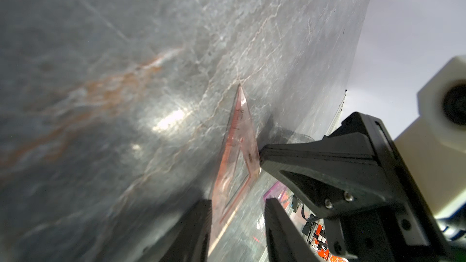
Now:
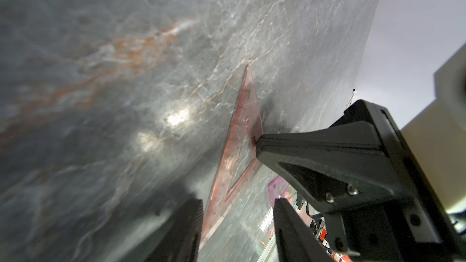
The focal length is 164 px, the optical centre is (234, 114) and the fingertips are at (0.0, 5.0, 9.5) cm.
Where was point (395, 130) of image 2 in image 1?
[389, 141]
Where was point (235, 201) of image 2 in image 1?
[230, 220]
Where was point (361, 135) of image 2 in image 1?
[356, 145]
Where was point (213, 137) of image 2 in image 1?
[205, 162]
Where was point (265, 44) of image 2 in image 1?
[257, 61]
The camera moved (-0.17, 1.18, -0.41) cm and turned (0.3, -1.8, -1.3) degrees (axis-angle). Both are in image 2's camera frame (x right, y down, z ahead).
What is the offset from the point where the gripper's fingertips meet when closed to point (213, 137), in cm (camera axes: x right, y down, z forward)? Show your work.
Same point in image 1: (205, 162)
Lens distortion: small
With the camera's turn undone = (205, 162) rotated by (-0.3, 1.8, 1.3) degrees = (209, 162)
Shift in y = 162 - 137 = 25 px
Pixels from centre = 162 - 114 = 48 px
Depth = (focal length * move down - pixels from centre * move ahead) / shift = (164 * 1.18 - 48 * (-0.41)) / 25 = (193.52 - (-19.68)) / 25 = 213.2 / 25 = 8.5 cm
Right of the camera = (x - centre x) * depth / focal length = (213 - 234) * 8.5 / 164 = -1.1 cm
Down from the camera = (y - centre y) * depth / focal length = (137 - 114) * 8.5 / 164 = 1.2 cm
From the fingertips = (right, down, depth) - fingertips = (-1.1, 1.2, 8.5) - (0.0, 5.0, 9.5) = (-1.1, -3.8, -1.0) cm
Would closing now pinch that exact spot? no
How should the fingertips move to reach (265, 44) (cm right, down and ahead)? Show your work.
Same point in image 1: (257, 61)
Lens distortion: small
With the camera's turn undone = (257, 61) rotated by (-0.3, 1.8, 1.3) degrees = (263, 62)
Shift in y = 62 - 44 = 18 px
Pixels from centre = 62 - 114 = -52 px
Depth = (focal length * move down - pixels from centre * move ahead) / shift = (164 * 1.18 - (-52) * (-0.41)) / 18 = (193.52 - 21.32) / 18 = 172.2 / 18 = 9.6 cm
Right of the camera: about 1.8 cm
Down from the camera: about -3.8 cm
From the fingertips = (right, down, depth) - fingertips = (1.8, -3.8, 9.6) - (0.0, 5.0, 9.5) = (1.8, -8.8, 0.1) cm
Would closing now pinch that exact spot? no
